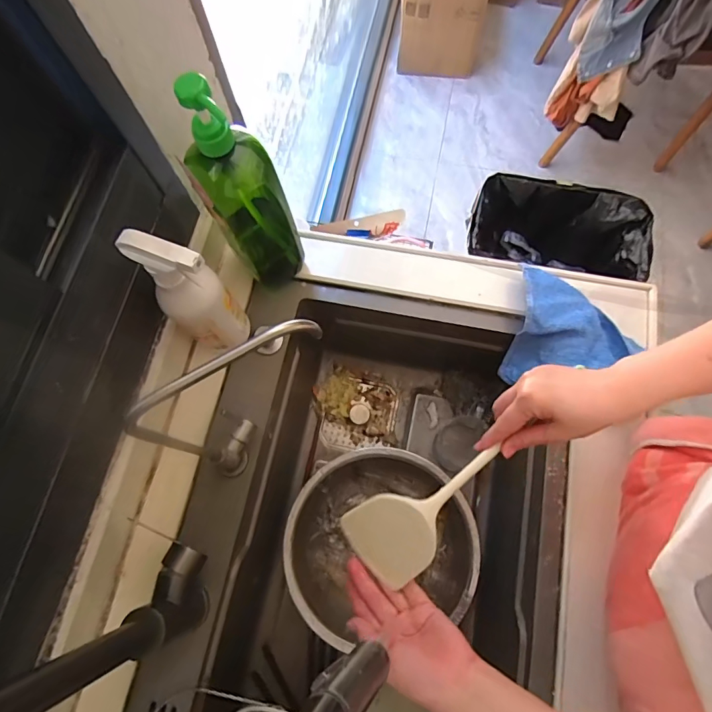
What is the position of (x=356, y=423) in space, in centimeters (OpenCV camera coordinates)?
(0.1, 11.9, 77.4)

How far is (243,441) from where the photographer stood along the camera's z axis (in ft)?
1.745

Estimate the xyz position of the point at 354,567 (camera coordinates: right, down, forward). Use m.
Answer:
(-0.002, 0.232, 0.483)

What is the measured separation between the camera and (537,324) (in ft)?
1.805

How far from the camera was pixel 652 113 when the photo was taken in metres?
1.618

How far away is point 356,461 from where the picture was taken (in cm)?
69.3

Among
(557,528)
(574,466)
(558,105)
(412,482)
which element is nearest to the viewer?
(557,528)

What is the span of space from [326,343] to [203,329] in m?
0.277

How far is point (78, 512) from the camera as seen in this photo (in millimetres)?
463

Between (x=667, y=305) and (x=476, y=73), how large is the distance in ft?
3.681

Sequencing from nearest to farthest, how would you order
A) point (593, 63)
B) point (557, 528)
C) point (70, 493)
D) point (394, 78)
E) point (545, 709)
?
point (545, 709) < point (70, 493) < point (557, 528) < point (593, 63) < point (394, 78)

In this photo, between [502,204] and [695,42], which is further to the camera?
[695,42]

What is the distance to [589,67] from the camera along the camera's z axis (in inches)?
45.67

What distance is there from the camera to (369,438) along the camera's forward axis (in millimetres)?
770

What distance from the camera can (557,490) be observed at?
0.527 meters

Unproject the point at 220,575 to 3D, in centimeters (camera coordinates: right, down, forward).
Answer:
(-16.2, 26.3, 52.8)

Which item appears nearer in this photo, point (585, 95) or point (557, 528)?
point (557, 528)

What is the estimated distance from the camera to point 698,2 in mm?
998

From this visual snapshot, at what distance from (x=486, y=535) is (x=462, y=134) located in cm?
143.8

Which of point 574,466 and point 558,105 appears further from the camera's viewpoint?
point 558,105

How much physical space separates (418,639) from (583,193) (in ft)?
2.323

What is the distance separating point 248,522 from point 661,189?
1697 millimetres

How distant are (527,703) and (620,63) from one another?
1.383m
